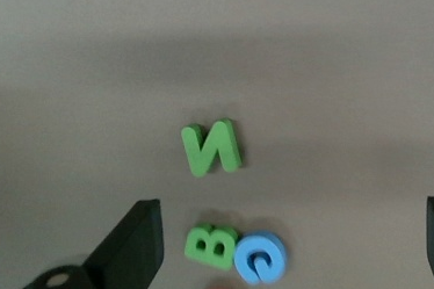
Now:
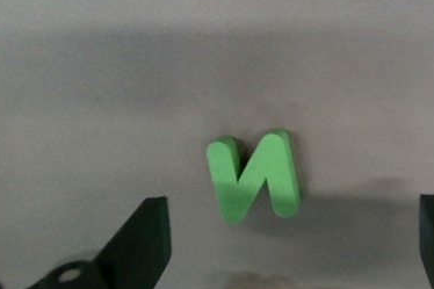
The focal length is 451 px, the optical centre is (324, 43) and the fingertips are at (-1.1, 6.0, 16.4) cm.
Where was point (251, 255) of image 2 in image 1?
[211, 197]
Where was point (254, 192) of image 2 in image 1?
[211, 157]
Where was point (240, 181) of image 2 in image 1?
[202, 150]
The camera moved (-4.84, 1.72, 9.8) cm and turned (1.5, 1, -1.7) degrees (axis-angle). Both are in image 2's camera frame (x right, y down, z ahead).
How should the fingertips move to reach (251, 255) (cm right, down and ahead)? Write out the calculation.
Match in image 1: (211, 197)
Lens distortion: small
Corrected for the turn = (211, 197) rotated by (-1.5, -1, 1.7) degrees = (197, 207)
Shift in x = 197 - 251 = -54 px
Pixels from centre = 197 - 324 = -127 px
Depth = (focal length · move right - pixels from centre · move ahead) / shift = (451 · (-4.84) - (-127) · 9.8) / (-54) = (-2182.84 - (-1244.6)) / (-54) = -938.24 / (-54) = 17.4 cm
Right of the camera = (x - centre x) · depth / focal length = (251 - 324) · 17.4 / 451 = -2.8 cm
Down from the camera = (y - centre y) · depth / focal length = (255 - 43) · 17.4 / 451 = 8.2 cm
From the fingertips = (right, down, depth) - fingertips = (-2.8, 8.2, 17.4) - (-1.1, 6.0, 16.4) = (-1.7, 2.2, 1.0) cm
Is that point where the fingertips would close? no
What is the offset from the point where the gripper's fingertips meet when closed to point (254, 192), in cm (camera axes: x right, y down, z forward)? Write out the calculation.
Match in image 1: (211, 157)
Lens distortion: small
Corrected for the turn = (211, 157) rotated by (-1.5, -1, 1.7) degrees = (198, 167)
Shift in x = 198 - 254 = -56 px
Pixels from centre = 198 - 324 = -126 px
Depth = (focal length · move right - pixels from centre · move ahead) / shift = (451 · (-4.84) - (-126) · 9.8) / (-56) = (-2182.84 - (-1234.8)) / (-56) = -948.04 / (-56) = 16.9 cm
Right of the camera = (x - centre x) · depth / focal length = (254 - 324) · 16.9 / 451 = -2.6 cm
Down from the camera = (y - centre y) · depth / focal length = (192 - 43) · 16.9 / 451 = 5.6 cm
From the fingertips = (right, down, depth) - fingertips = (-2.6, 5.6, 16.9) - (-1.1, 6.0, 16.4) = (-1.5, -0.4, 0.5) cm
Is that point where the fingertips would close? maybe
